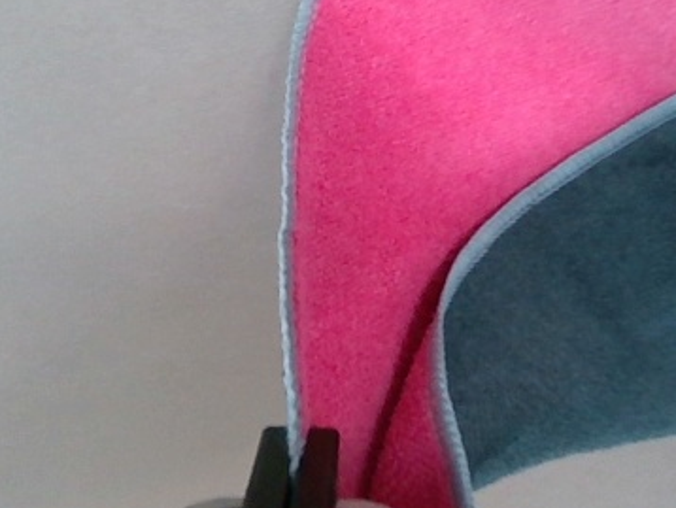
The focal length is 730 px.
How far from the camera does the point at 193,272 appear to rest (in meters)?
0.282

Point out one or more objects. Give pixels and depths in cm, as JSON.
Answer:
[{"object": "cloth", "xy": [499, 129], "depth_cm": 21.8}]

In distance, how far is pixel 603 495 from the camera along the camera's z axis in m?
0.288

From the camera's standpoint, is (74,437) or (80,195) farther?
(74,437)

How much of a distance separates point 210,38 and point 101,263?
103 mm

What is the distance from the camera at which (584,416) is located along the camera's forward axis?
250mm

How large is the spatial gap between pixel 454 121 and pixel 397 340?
7.0cm

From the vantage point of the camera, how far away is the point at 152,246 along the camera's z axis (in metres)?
0.281

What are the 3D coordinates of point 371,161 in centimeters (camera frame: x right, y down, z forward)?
(1.0, -2.8, 21.9)

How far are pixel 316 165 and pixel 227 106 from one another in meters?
0.050

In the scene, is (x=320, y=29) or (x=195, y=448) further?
(x=195, y=448)

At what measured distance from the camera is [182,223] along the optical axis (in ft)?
0.899

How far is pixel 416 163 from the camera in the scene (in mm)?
219

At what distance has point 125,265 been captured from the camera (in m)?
0.288

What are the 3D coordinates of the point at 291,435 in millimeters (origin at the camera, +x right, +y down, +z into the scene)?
(-10, 37, 154)

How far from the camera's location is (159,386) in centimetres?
31.2

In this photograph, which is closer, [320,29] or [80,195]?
[320,29]

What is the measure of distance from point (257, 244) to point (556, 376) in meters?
0.115
